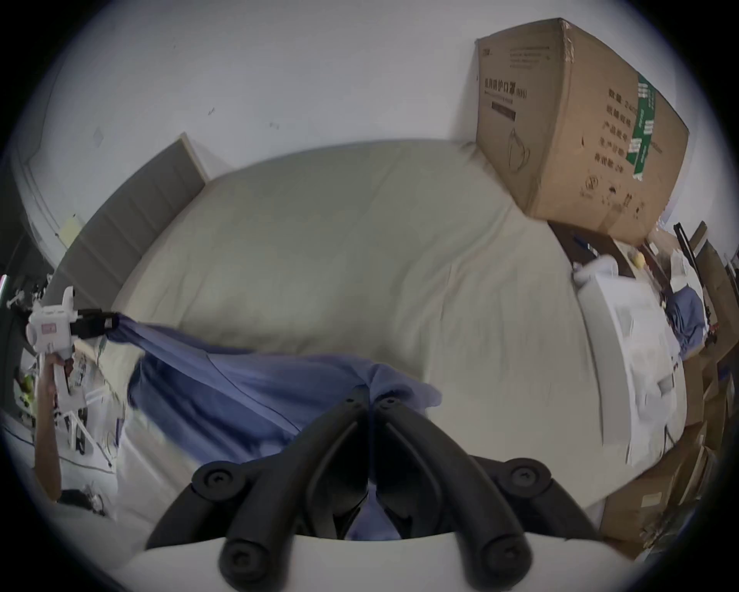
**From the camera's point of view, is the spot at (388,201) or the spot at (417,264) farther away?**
spot at (388,201)

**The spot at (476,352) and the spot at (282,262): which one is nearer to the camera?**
spot at (476,352)

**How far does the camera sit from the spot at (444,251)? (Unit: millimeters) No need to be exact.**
375

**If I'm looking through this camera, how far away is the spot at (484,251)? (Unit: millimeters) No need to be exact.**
365

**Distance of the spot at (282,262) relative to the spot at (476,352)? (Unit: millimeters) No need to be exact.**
380

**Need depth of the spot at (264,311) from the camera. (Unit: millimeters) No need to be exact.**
353

